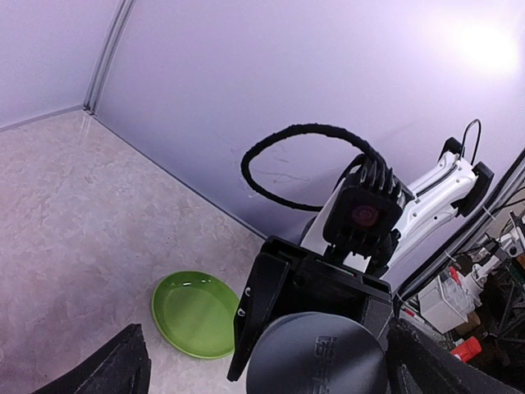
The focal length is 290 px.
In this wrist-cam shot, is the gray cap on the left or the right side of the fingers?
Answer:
Right
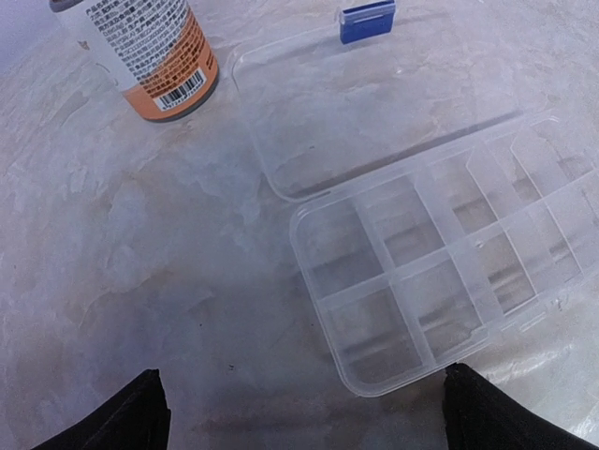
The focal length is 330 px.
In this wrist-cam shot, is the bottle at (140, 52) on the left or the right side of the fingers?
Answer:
Left
